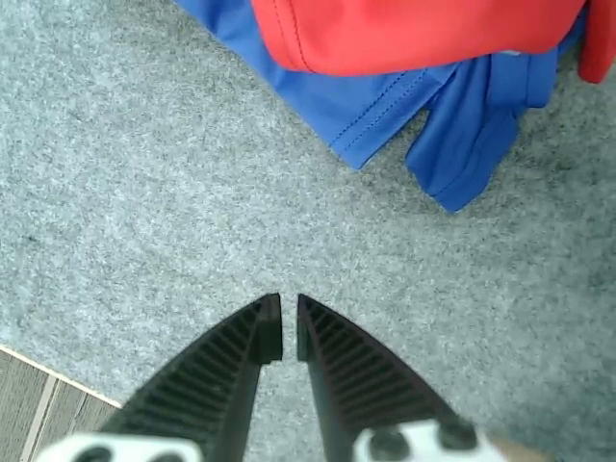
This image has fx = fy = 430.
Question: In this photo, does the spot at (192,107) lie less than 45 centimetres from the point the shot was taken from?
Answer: Yes

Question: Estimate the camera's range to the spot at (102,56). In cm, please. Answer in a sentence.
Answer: The distance between the lens and the spot at (102,56) is 24.3 centimetres.

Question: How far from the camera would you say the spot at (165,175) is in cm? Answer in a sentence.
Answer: The camera depth at the spot at (165,175) is 25.1 centimetres.

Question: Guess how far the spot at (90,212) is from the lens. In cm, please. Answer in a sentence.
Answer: Seen from the camera, the spot at (90,212) lies at a depth of 26.0 centimetres.

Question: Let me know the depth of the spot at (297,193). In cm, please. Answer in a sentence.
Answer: The camera sees the spot at (297,193) at a depth of 24.2 centimetres.

